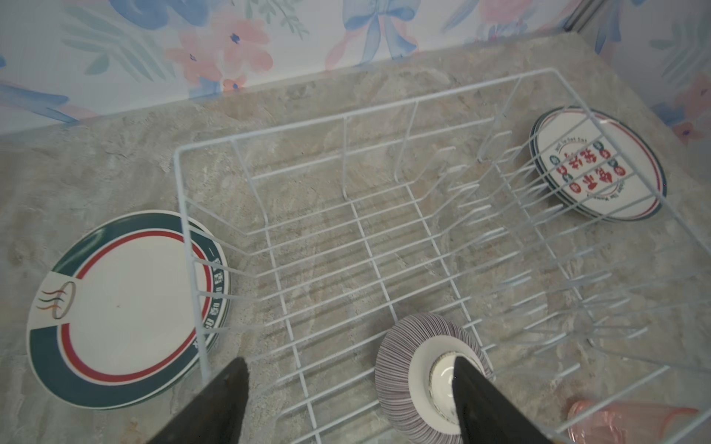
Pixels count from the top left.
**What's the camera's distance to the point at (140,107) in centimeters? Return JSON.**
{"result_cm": 38.9}

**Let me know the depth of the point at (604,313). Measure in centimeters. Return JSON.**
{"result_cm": 32.4}

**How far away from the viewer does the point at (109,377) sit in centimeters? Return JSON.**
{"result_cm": 23.2}

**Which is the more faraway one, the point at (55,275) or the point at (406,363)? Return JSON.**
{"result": "point at (55,275)"}

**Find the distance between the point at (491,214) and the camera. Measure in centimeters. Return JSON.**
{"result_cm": 36.1}

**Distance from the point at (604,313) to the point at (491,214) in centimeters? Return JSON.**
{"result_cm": 17.9}

